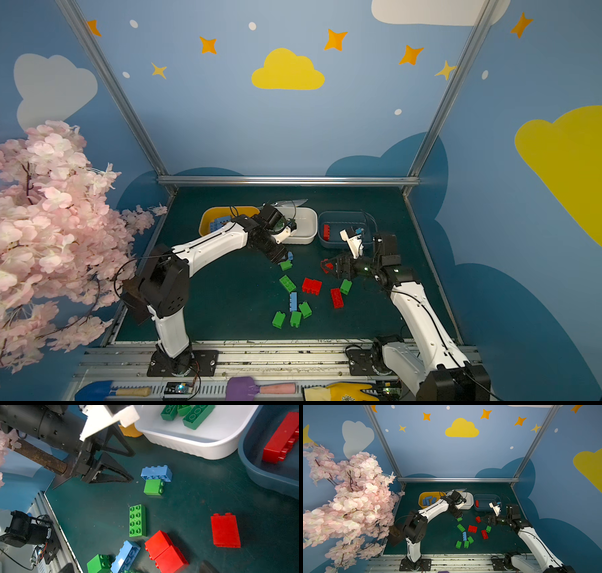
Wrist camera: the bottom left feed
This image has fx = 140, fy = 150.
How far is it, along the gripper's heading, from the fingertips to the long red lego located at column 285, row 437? 143 mm
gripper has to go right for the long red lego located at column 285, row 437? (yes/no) yes
